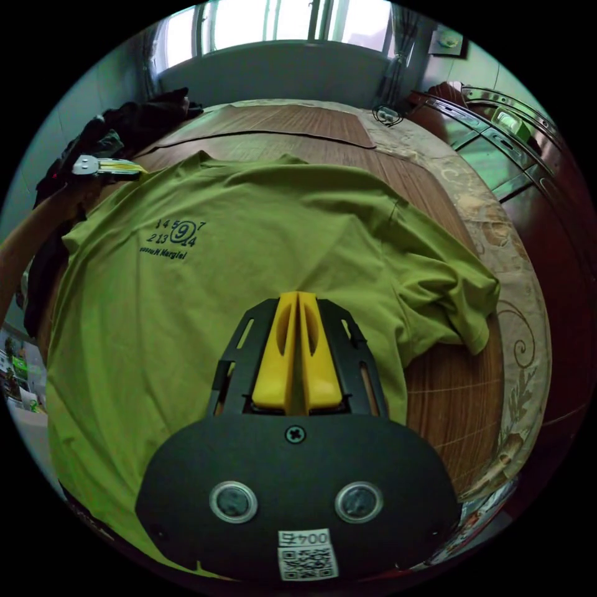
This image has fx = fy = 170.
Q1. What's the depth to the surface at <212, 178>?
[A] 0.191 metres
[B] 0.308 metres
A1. A

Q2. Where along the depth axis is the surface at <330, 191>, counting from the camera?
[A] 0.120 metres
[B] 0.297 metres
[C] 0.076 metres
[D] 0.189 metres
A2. D

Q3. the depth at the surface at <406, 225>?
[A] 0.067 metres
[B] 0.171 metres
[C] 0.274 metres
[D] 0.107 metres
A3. B

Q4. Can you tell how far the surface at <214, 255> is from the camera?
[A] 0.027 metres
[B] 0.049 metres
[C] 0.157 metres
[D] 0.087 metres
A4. C

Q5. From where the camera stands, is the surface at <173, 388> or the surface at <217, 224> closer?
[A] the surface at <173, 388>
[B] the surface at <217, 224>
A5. A

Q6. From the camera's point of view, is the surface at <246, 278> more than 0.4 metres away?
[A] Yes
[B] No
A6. B

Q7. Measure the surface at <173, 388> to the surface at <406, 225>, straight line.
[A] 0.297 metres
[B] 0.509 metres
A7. A

